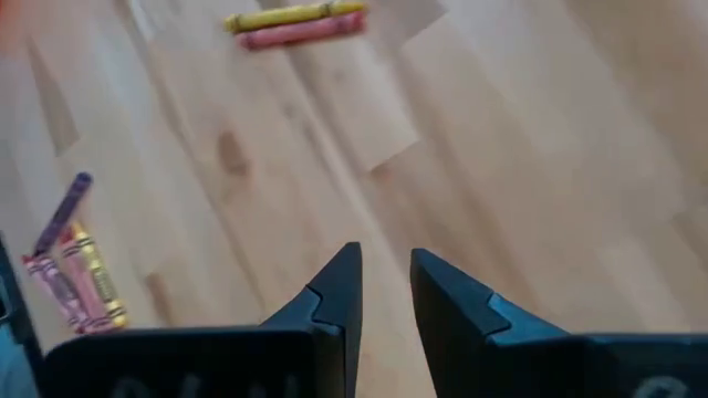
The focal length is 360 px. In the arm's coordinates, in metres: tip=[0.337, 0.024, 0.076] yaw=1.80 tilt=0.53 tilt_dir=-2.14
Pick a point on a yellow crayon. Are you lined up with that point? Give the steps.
Yellow crayon: at (241, 22)
Where the gripper would land: (442, 236)
Error right in the image ≈ -0.119 m
Error up in the image ≈ 0.128 m
Image right, in the arm's axes = (cos(yaw), sin(yaw)) = (cos(1.80), sin(1.80)) = (-0.227, 0.974)
Image up, in the arm's axes = (-sin(yaw), cos(yaw)) = (-0.974, -0.227)
Move = error right · image right + error up · image up = -0.119 · (-0.227, 0.974) + 0.128 · (-0.974, -0.227) = (-0.098, -0.145) m
Target = tip + move = (0.337, 0.024) + (-0.098, -0.145) = (0.239, -0.121) m
Distance to move = √((-0.098)² + (-0.145)²) = 0.175 m
Lined up (within 0.02 m)? 0.175 ≥ 0.02, so no
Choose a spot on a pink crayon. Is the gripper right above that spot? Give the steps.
Pink crayon: at (318, 29)
Where the gripper would land: (442, 236)
Error right in the image ≈ -0.069 m
Error up in the image ≈ 0.117 m
Image right, in the arm's axes = (cos(yaw), sin(yaw)) = (cos(1.80), sin(1.80)) = (-0.227, 0.974)
Image up, in the arm's axes = (-sin(yaw), cos(yaw)) = (-0.974, -0.227)
Move = error right · image right + error up · image up = -0.069 · (-0.227, 0.974) + 0.117 · (-0.974, -0.227) = (-0.098, -0.094) m
Target = tip + move = (0.337, 0.024) + (-0.098, -0.094) = (0.239, -0.070) m
Distance to move = √((-0.098)² + (-0.094)²) = 0.136 m
Lined up (within 0.02 m)? 0.136 ≥ 0.02, so no
